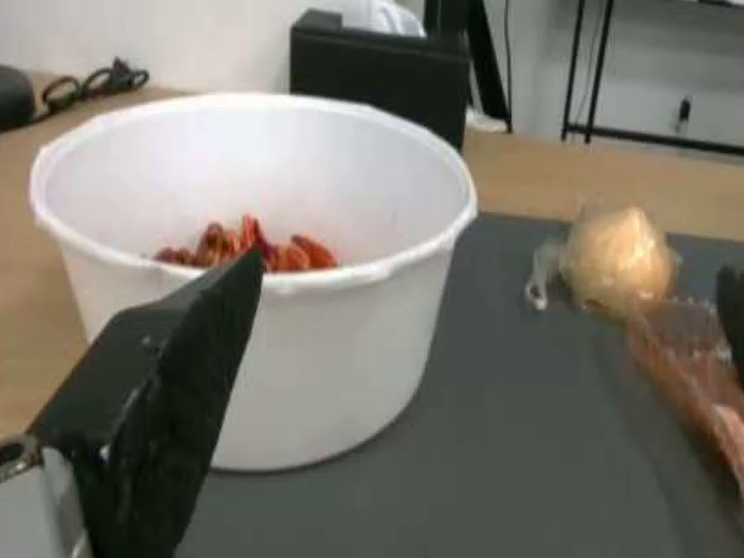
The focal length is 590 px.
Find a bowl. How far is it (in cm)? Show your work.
Position in the image: (132, 184)
Endpoints: (241, 94), (283, 467)
Apparent size = √((283 − 241)² + (467 − 94)²) = 375 px
Physical size ≈ 22.3 cm
Depth = focal length × physical size / apparent size = 590 × 22.3 / 375 = 35.1 cm
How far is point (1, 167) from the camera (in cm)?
52.3
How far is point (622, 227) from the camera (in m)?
0.45
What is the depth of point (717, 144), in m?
3.17
